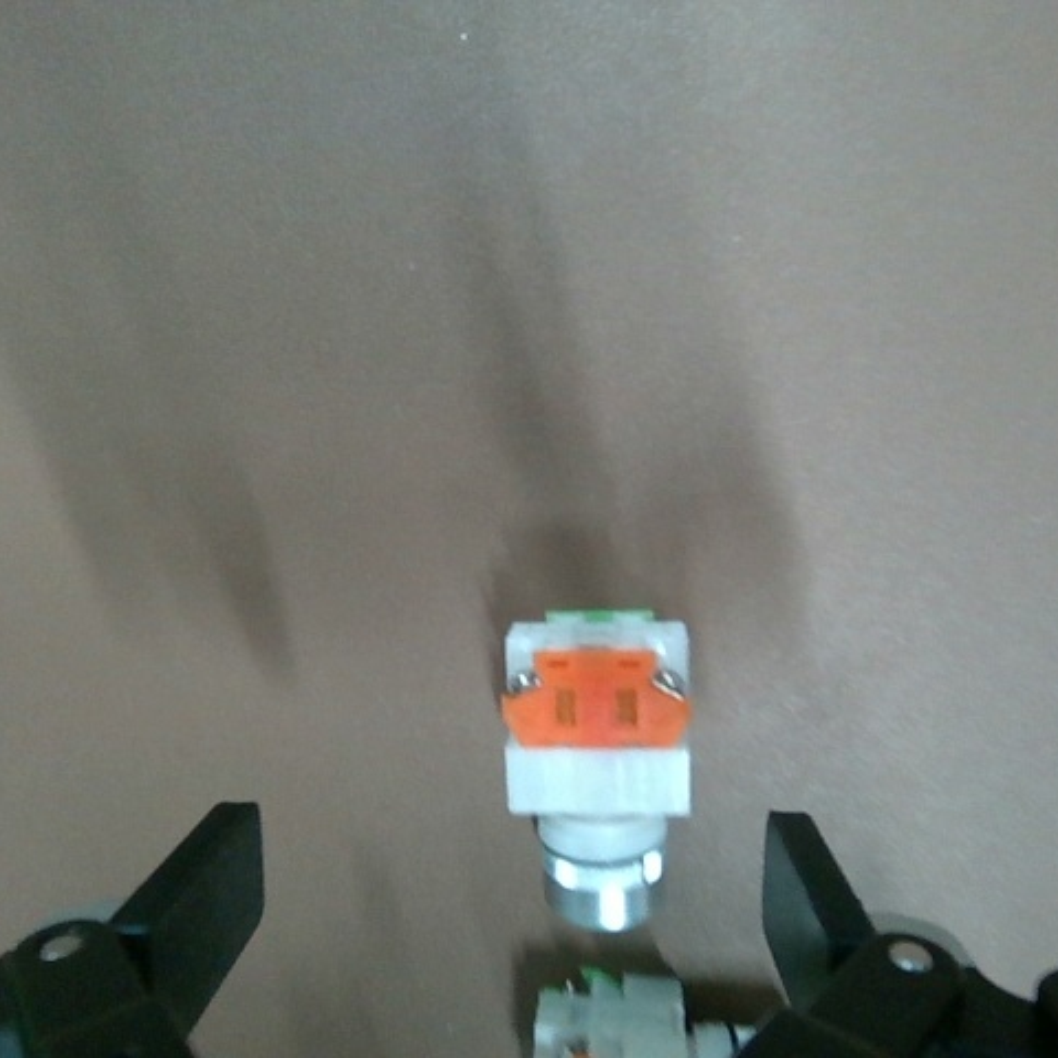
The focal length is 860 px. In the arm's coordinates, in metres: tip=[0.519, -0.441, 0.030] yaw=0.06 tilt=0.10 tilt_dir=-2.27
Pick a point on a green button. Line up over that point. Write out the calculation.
Green button: pixel (600, 741)
Spot straight below the gripper: (523, 830)
Offset right in the picture ≈ 0.016 m
Offset up in the picture ≈ 0.022 m
Picture right, in the arm's axes = (cos(yaw), sin(yaw)) = (cos(0.06), sin(0.06)) = (0.998, 0.060)
Picture up, in the arm's axes = (-sin(yaw), cos(yaw)) = (-0.060, 0.998)
Move = offset right * picture right + offset up * picture up = 0.016 * (0.998, 0.060) + 0.022 * (-0.060, 0.998) = (0.015, 0.023) m
Target = tip + move = (0.519, -0.441) + (0.015, 0.023) = (0.534, -0.418) m
Distance to move = sqrt(0.015^2 + 0.023^2) = 0.027 m
Already lined up (within 0.02 m)? 0.027 >= 0.02, so no
